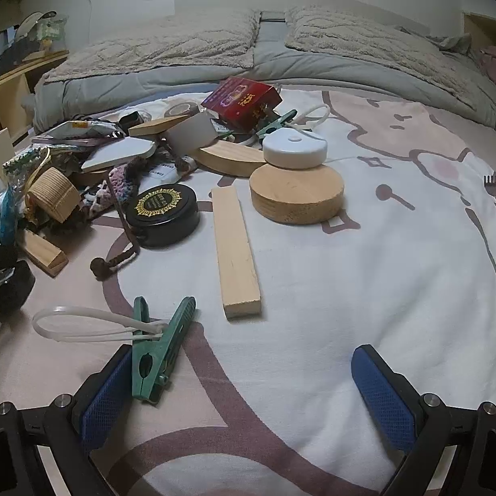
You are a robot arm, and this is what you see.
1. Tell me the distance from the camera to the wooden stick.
124 mm.
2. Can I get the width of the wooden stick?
My estimate is 18 mm.
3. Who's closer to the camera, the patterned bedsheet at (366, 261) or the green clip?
The green clip is closest.
